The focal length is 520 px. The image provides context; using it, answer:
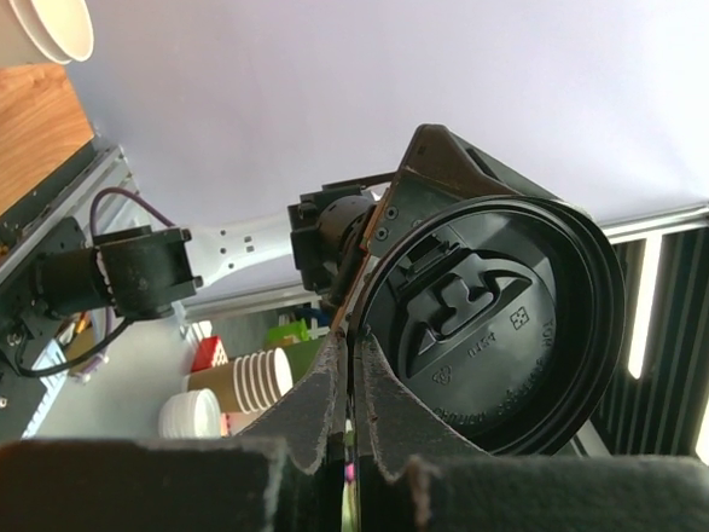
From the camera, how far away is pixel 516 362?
6.87 inches

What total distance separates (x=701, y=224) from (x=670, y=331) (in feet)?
7.941

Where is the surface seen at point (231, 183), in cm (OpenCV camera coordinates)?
(-19.0, -12.7, 80.8)

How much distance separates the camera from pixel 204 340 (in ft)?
3.032

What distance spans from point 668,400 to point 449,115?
9.922 ft

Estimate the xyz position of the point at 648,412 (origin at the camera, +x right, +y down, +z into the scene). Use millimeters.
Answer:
(1846, 923, 3235)

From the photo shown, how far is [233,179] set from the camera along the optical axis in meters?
0.805

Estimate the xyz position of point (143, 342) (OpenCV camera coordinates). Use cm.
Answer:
(-28.8, 10.5, 70.8)

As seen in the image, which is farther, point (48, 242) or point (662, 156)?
point (662, 156)

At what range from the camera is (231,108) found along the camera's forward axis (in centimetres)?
75.1

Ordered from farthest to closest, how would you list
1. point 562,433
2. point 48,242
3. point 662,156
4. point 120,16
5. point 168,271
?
point 662,156, point 120,16, point 48,242, point 168,271, point 562,433

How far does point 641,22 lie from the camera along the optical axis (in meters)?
0.734

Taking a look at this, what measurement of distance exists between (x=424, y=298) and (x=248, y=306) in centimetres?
77.7

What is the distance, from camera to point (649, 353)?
10.303ft

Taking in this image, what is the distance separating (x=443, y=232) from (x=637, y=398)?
3726 mm

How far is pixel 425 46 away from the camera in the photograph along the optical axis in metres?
0.729

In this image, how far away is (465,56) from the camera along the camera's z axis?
2.428 ft

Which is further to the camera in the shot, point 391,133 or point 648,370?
point 648,370

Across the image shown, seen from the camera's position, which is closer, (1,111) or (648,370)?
(1,111)

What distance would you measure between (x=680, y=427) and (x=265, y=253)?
3.294 metres

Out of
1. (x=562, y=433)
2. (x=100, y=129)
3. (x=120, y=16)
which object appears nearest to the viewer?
(x=562, y=433)

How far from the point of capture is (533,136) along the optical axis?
2.653 feet

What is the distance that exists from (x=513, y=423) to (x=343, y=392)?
0.329 ft
